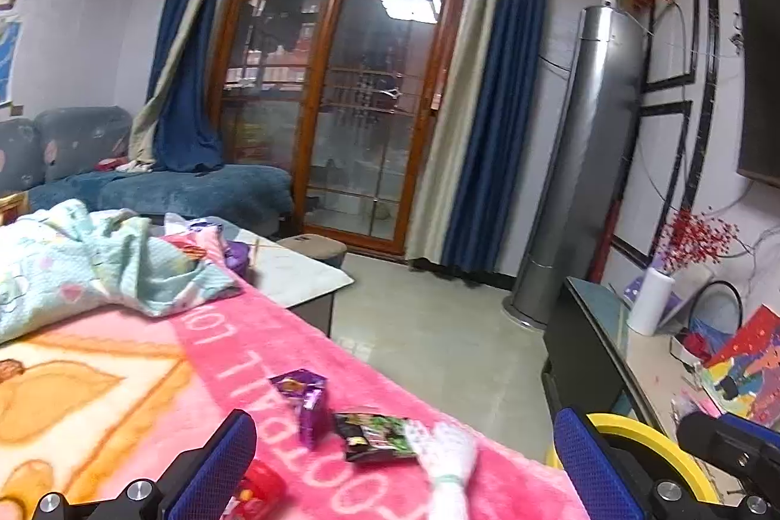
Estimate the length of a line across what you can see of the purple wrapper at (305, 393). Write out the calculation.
Actual size ≈ 5.9 cm
Edge pixels: (293, 370), (325, 433)
Size in pixels = √((325 − 293)² + (433 − 370)²) = 71 px
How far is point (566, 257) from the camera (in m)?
1.717
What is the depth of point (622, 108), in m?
1.371
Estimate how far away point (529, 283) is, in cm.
182.4
